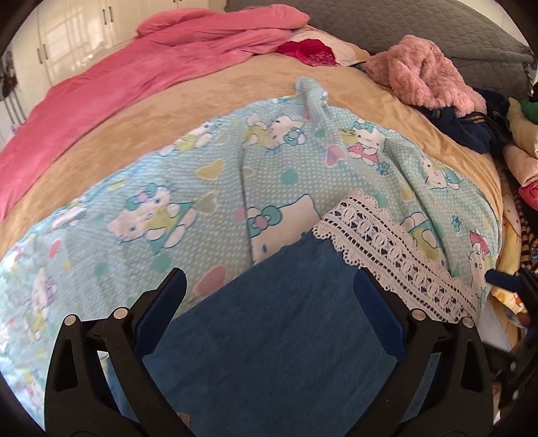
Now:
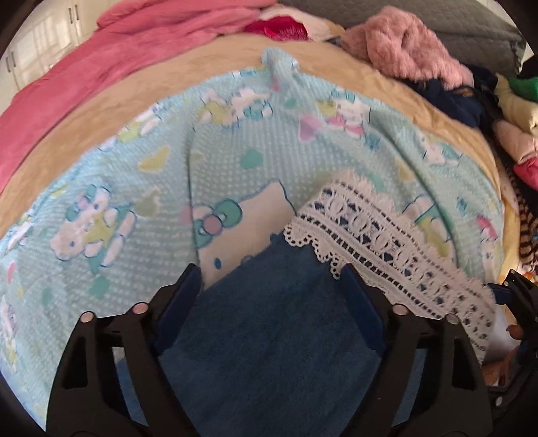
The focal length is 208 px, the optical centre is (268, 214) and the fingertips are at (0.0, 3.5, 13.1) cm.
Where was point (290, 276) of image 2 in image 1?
[315, 258]
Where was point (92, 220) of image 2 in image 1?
[153, 211]
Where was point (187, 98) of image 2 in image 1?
[234, 119]
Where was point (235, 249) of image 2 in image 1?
[277, 239]
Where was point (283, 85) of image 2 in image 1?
[314, 115]
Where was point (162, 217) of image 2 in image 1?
[220, 214]
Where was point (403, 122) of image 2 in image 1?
[411, 151]
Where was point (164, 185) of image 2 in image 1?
[220, 190]
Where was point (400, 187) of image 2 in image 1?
[400, 205]
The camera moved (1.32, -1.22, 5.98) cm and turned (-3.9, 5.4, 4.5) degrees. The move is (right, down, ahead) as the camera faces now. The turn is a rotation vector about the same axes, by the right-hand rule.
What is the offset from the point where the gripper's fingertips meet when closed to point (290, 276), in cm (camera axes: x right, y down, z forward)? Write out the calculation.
In image 1: (315, 258)
Lens distortion: small
With the camera's turn undone = (315, 258) rotated by (3.9, -5.4, -4.5) degrees = (297, 240)
Parallax in y = 240 − 276 = -36 px
Pixels from centre = 240 − 214 = 26 px
Depth = (focal length × move down − pixels from centre × move ahead) / parallax = (208 × (-1.22) − 26 × 5.98) / (-36) = (-253.76 − 155.48) / (-36) = -409.24 / (-36) = 11.4 cm
Right of the camera = (x − centre x) × depth / focal length = (290 − 268) × 11.4 / 208 = 1.2 cm
Down from the camera = (y − centre y) × depth / focal length = (276 − 214) × 11.4 / 208 = 3.4 cm
Offset = (right, down, depth) − fingertips = (1.2, 3.4, 11.4) − (0.0, 3.5, 13.1) = (1.2, -0.1, -1.7) cm
Is that point where the fingertips would close? yes
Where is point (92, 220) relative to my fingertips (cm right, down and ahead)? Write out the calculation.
In image 1: (153, 211)
Lens distortion: too large to triangulate
Depth by eye ≈ 14.5 cm
Right of the camera ≈ -16.9 cm
Down from the camera ≈ 0.6 cm
Offset = (right, down, depth) − fingertips = (-16.9, 0.6, 14.5) − (0.0, 3.5, 13.1) = (-16.9, -2.9, 1.4) cm
Is that point where the fingertips would close? no
